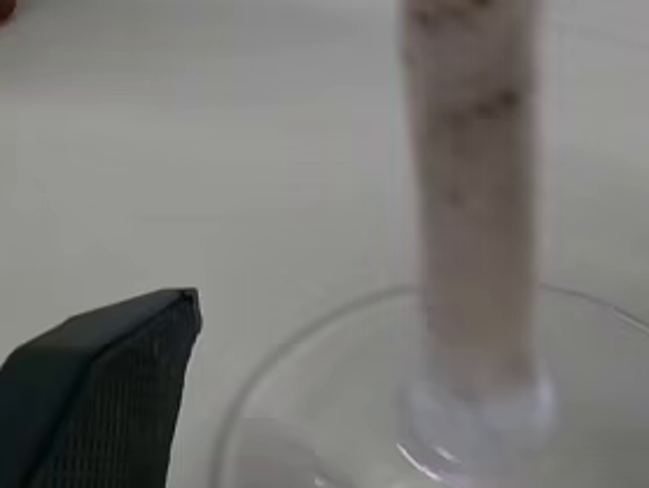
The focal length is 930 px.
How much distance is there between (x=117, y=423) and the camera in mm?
80

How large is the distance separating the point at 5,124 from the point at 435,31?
169 millimetres

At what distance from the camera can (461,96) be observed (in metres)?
0.081

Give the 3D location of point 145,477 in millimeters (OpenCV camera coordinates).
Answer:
(-16, 21, 86)

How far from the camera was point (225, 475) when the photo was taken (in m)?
0.122

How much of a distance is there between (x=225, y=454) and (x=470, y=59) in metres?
0.069

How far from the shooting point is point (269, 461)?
0.403ft

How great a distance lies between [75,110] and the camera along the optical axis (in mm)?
225

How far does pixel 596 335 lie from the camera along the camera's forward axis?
0.128m

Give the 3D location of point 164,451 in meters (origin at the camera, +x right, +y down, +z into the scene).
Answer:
(-0.015, 0.020, 0.091)

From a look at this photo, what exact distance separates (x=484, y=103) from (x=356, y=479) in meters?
0.057

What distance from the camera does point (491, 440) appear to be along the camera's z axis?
0.384ft

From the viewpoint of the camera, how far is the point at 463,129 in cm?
8.4

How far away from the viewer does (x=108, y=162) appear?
0.661 feet

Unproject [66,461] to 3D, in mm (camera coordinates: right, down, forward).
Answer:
(-19, 16, 70)
